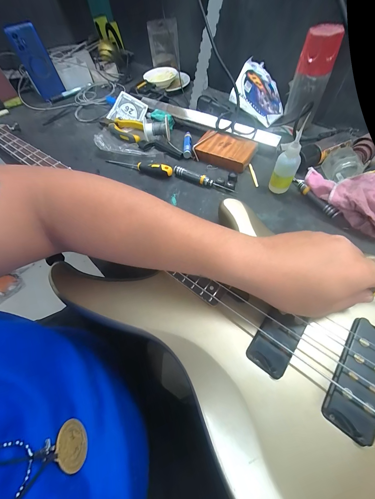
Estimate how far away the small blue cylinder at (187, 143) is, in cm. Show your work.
Edge pixels: (188, 131), (187, 159)
True size across the line of sight ~ 6.5 cm
Size in the image = sqrt((188 - 187)**2 + (159 - 131)**2) = 28 px
Focal length ~ 200 px
Distance = focal length * true size / size in the image = 200 * 6.5 / 28 = 46.4 cm
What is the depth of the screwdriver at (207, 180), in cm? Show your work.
Edge pixels: (173, 171), (234, 189)
True size across the line of sight ~ 13.0 cm
Size in the image = sqrt((234 - 173)**2 + (189 - 171)**2) = 64 px
Distance = focal length * true size / size in the image = 200 * 13.0 / 64 = 40.6 cm
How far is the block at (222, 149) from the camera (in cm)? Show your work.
Edge pixels: (198, 141), (251, 159)
True size across the line of sight ~ 12.2 cm
Size in the image = sqrt((251 - 198)**2 + (159 - 141)**2) = 56 px
Distance = focal length * true size / size in the image = 200 * 12.2 / 56 = 43.6 cm
